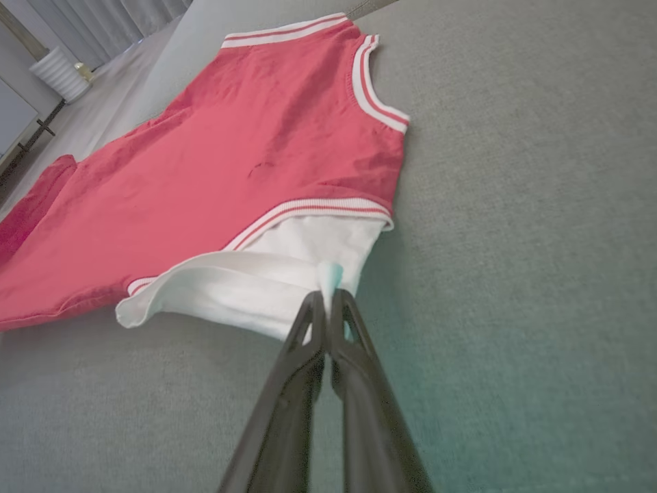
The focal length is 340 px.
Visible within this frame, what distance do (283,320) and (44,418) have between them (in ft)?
0.783

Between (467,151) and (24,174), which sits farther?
(24,174)

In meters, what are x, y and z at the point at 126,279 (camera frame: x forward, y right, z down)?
(0.237, -0.145, 0.023)

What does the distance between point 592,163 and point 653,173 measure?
2.5 centimetres

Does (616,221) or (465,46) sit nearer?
(616,221)

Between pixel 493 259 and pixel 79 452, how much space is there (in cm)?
28.4

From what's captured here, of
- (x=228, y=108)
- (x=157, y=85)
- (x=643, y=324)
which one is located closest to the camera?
(x=643, y=324)

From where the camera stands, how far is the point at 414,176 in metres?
0.209

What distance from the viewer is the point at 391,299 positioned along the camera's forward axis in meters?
0.174

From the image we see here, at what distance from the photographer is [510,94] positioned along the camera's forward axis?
217 mm

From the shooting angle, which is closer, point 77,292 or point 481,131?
point 481,131

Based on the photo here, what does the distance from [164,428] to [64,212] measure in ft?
0.920

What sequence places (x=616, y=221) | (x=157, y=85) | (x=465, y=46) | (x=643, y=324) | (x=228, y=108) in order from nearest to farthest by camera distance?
(x=643, y=324)
(x=616, y=221)
(x=465, y=46)
(x=228, y=108)
(x=157, y=85)

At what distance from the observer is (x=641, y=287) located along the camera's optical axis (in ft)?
0.438

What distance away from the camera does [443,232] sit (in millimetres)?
182

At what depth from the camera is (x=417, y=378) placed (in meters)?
0.151

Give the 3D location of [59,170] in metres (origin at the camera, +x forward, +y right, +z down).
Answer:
(0.394, -0.318, -0.090)

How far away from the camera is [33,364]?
0.868 ft

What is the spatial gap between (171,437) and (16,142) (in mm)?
2978

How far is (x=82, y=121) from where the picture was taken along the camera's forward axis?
239.4 cm

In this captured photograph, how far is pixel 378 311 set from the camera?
17.3 cm

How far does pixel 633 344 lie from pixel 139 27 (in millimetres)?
4331

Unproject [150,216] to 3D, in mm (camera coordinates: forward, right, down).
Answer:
(285, -151, -26)
